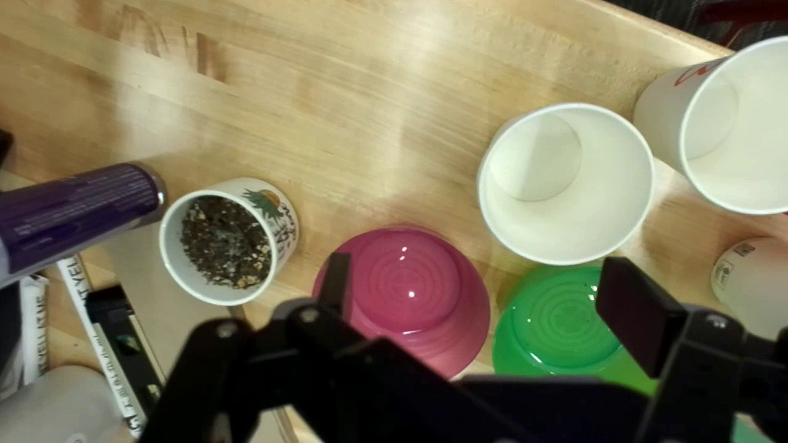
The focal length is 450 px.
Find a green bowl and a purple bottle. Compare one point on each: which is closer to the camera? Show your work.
Green bowl: at (559, 323), depth ≈ 33.2 cm
Purple bottle: at (77, 210), depth ≈ 28.2 cm
Depths: 28.2 < 33.2
Closer to the camera: purple bottle
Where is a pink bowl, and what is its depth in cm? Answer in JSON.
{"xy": [406, 286], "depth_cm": 34.0}
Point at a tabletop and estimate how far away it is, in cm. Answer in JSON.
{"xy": [345, 111], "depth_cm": 31.5}
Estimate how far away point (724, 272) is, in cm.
29.4
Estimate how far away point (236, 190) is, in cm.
29.4
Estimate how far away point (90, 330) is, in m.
0.39
